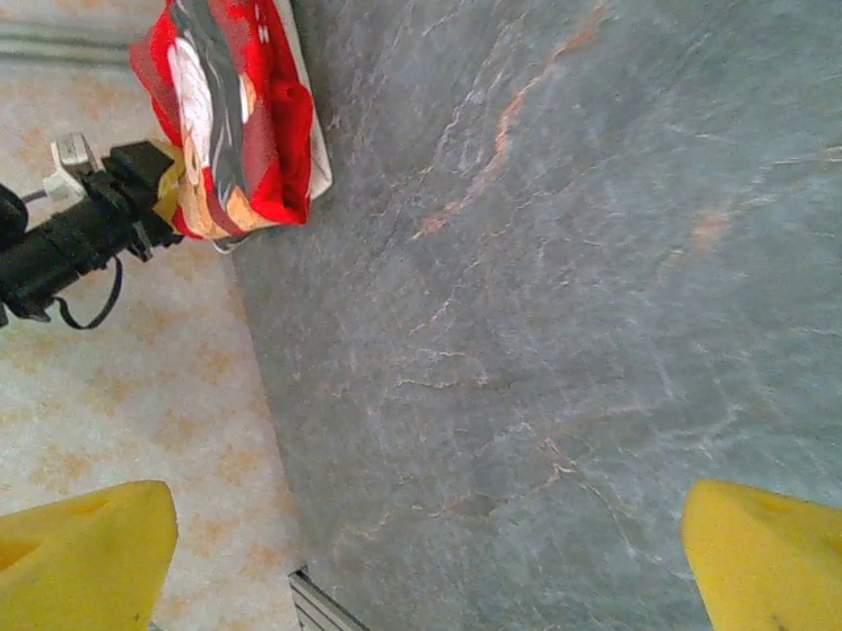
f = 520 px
Operator: how far forward must the claw go to be level with the red cloth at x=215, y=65
A: 80 millimeters
B: 327 millimeters
C: 162 millimeters
D: 660 millimeters
Robot: B: 327 millimeters
Operator: Tell me which way, left or right, the TCP should go for the red cloth.
A: left
B: right
Robot: A: left
Operator: Up or down, in the image from the gripper's camera, to point the fingers at the red cloth?
A: up
B: down
Robot: A: up
